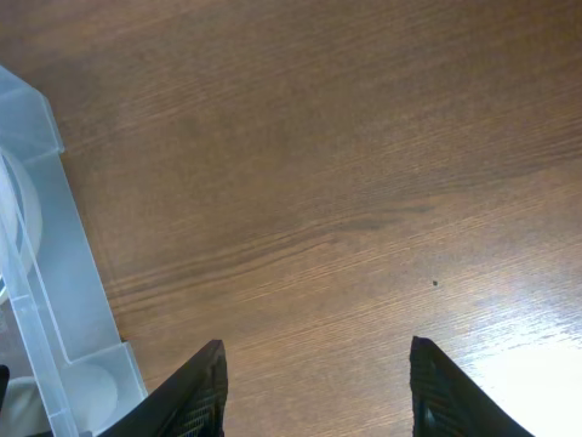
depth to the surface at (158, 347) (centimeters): 39.5
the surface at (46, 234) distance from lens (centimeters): 39.2
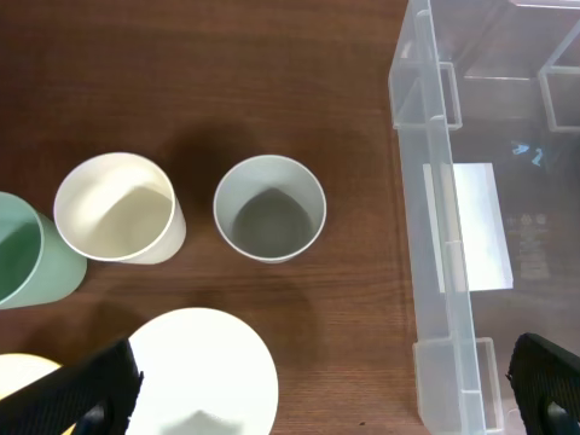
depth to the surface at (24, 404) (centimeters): 6.8
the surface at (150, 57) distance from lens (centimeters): 40.7
